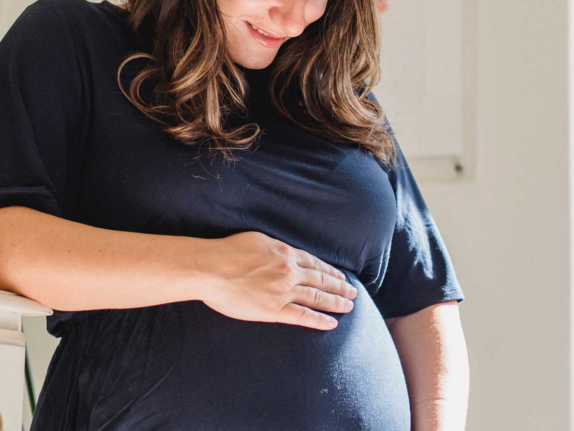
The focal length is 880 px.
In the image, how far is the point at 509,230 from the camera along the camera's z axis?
2.08 meters

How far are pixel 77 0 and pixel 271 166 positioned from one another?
11.5 inches

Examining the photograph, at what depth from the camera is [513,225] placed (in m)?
2.07

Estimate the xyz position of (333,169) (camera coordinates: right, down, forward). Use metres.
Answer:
(0.06, -0.05, 1.04)

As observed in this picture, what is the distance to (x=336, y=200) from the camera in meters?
1.01

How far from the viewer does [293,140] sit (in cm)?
106

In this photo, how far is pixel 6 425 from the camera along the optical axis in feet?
2.56

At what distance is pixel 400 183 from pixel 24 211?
55 centimetres

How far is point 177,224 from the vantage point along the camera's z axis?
0.92m

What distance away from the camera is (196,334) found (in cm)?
89

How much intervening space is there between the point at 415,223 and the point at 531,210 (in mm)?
968

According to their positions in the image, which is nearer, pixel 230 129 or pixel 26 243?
pixel 26 243

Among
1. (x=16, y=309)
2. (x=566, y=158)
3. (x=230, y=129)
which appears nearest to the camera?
(x=16, y=309)

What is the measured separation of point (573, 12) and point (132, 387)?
63.1 inches

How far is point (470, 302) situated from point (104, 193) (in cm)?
135

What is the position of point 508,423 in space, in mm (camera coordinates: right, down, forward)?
(499, 466, 2009)

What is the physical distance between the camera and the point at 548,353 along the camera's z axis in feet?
6.58

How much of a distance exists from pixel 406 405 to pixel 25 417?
1080 mm

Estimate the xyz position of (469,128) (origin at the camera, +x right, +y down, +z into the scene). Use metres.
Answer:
(0.45, -0.21, 2.15)

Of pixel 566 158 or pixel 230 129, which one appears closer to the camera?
pixel 230 129

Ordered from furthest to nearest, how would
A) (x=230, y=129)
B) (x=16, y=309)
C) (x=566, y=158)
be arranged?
1. (x=566, y=158)
2. (x=230, y=129)
3. (x=16, y=309)

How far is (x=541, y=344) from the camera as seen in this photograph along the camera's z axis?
201 cm

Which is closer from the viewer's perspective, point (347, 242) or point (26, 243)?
point (26, 243)
